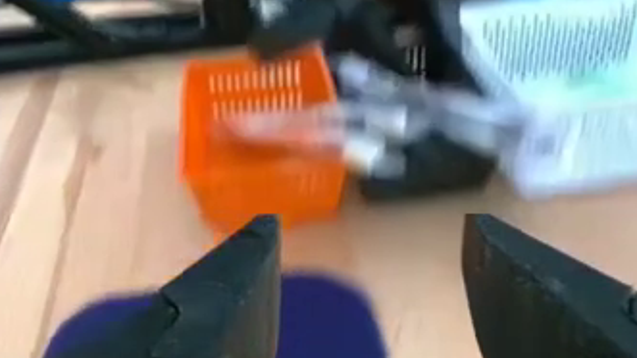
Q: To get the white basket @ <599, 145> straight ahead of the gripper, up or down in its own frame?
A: down
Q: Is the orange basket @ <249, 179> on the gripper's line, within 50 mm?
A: no
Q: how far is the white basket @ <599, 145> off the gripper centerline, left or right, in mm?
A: 181 right
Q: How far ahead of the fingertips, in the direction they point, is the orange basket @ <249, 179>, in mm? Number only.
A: 259
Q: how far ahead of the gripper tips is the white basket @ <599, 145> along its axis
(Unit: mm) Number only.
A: 286
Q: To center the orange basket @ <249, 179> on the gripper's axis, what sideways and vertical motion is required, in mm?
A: 48 left, then 109 down
